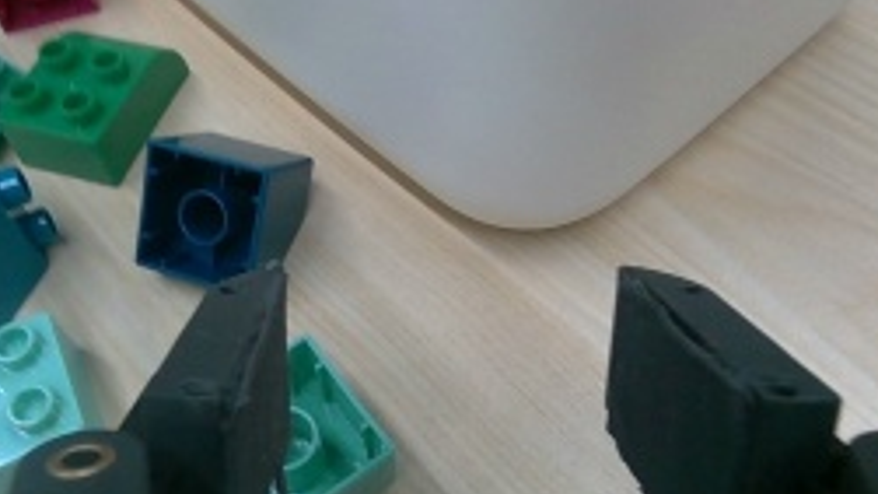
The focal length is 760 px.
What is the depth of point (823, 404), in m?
0.07
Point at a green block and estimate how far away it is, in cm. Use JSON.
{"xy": [82, 106], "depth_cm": 20.0}
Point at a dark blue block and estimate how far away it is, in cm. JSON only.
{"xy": [229, 187], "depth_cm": 18.2}
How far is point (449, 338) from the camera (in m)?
0.18
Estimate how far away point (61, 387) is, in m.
0.16
